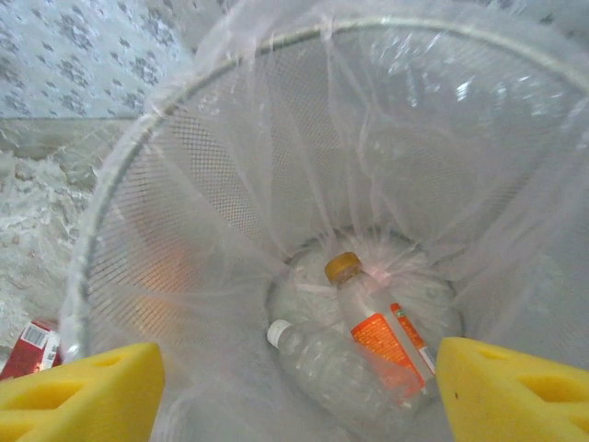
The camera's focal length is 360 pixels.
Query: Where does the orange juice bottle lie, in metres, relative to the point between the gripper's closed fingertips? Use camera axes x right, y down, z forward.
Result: 0.079, 0.063, 0.257
